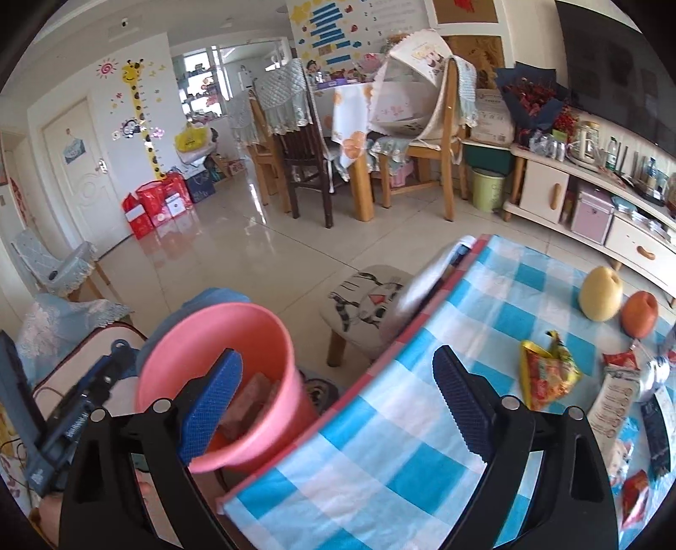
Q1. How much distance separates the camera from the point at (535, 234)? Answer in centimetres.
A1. 112.4 centimetres

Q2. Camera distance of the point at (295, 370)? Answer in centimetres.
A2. 25.8 centimetres

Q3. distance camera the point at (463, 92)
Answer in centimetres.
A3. 87.4 centimetres

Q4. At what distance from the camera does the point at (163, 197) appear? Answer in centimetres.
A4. 217.2 centimetres

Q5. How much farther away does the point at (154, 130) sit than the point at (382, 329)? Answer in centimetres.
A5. 164.2 centimetres

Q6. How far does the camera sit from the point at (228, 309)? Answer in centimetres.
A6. 32.5 centimetres

